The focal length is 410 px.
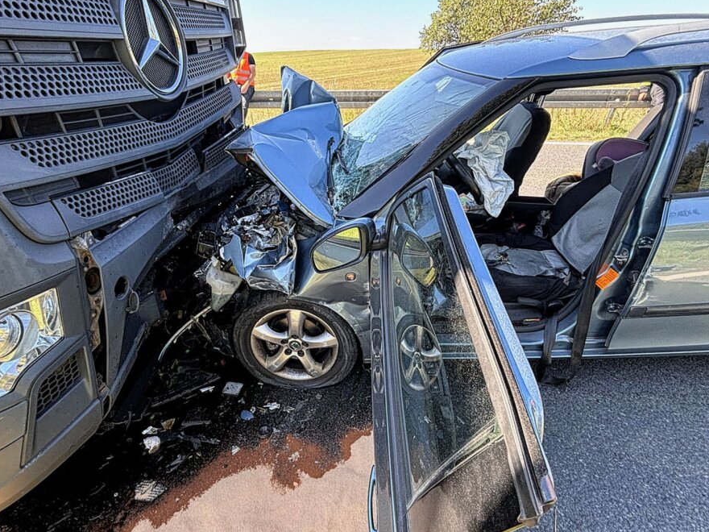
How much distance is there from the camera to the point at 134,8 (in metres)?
1.83

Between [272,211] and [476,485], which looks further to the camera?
[272,211]

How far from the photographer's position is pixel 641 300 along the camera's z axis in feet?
6.05

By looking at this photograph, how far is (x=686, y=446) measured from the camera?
1.92m

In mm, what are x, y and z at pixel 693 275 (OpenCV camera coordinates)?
(1495, 41, 1772)

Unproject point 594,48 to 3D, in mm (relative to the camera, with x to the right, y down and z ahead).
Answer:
(1055, -954, 1783)

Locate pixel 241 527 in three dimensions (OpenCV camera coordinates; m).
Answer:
(-0.47, 1.08, 1.70)

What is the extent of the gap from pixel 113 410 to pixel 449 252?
2.00 m

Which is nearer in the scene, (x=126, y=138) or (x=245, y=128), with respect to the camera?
(x=126, y=138)

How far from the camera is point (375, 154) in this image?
213 cm

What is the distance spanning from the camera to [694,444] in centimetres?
193

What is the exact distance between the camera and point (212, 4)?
2708 mm

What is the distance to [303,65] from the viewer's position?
3214cm

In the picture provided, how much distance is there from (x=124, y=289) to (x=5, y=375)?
507 millimetres

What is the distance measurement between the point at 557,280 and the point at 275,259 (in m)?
1.57

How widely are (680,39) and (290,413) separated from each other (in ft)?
8.20

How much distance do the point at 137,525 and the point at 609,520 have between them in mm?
1950

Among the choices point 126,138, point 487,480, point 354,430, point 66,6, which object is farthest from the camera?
point 354,430

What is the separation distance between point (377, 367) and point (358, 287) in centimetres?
66

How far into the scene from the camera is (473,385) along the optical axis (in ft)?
2.82

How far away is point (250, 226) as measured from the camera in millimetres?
2074

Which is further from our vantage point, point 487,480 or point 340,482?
point 340,482

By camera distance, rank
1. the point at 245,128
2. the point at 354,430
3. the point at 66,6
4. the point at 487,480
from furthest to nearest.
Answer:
1. the point at 245,128
2. the point at 354,430
3. the point at 66,6
4. the point at 487,480
